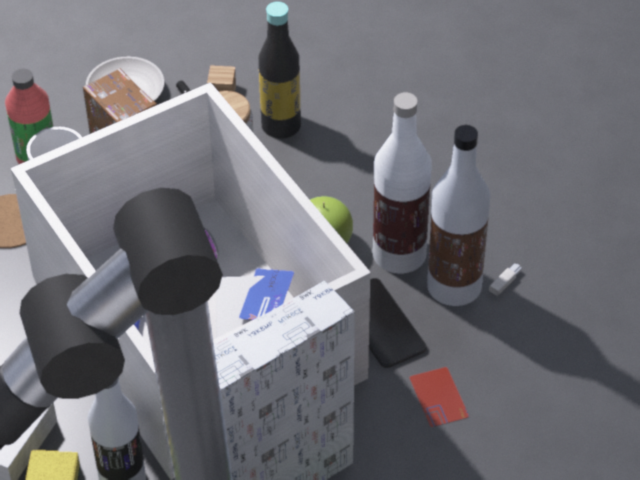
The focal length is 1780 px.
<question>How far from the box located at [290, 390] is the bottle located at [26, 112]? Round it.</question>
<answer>2 ft.</answer>
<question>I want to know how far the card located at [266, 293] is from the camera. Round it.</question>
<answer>8 ft.</answer>
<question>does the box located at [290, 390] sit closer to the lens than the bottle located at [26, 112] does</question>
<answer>Yes.</answer>
